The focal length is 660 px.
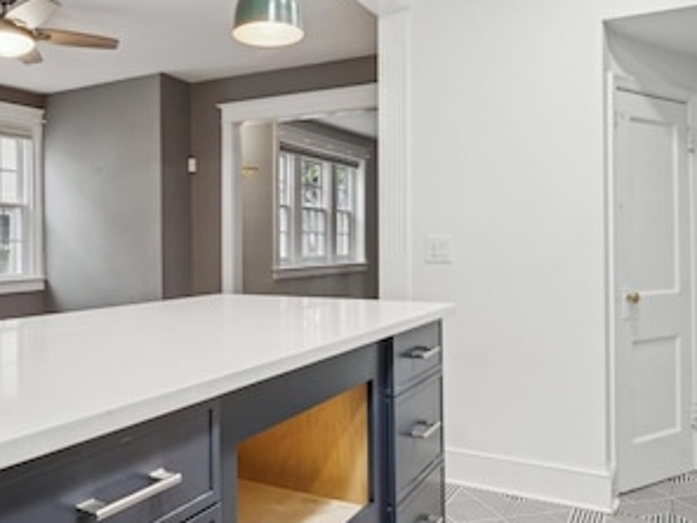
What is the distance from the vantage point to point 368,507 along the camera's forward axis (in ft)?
5.57

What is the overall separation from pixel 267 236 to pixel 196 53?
203 centimetres

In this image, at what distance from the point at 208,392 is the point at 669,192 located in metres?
3.06

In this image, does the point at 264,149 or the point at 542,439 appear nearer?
the point at 542,439

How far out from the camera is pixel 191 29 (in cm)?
416

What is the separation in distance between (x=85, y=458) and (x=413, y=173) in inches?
107

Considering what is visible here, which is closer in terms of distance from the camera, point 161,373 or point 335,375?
point 161,373

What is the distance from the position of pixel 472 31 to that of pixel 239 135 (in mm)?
2688

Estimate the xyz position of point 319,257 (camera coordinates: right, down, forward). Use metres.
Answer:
(-0.36, -0.05, 7.20)

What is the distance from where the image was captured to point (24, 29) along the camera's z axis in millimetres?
3129

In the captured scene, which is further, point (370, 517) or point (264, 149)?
point (264, 149)

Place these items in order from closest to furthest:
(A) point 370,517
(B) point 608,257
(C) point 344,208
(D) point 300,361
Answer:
(D) point 300,361, (A) point 370,517, (B) point 608,257, (C) point 344,208

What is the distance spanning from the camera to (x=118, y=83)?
5.32 m

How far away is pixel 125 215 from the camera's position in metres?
5.30

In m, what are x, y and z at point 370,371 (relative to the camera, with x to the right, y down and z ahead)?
(0.05, 0.28, 1.70)

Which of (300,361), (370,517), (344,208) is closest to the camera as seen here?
(300,361)

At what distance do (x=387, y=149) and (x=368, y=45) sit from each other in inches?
62.3

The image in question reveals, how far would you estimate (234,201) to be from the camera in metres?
5.40

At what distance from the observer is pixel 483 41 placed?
3217 millimetres

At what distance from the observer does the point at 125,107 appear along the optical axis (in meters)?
5.30

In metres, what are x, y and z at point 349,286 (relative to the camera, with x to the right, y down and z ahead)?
(-0.03, 0.28, 7.67)

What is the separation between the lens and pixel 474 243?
3264 millimetres

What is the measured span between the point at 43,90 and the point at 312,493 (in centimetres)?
502
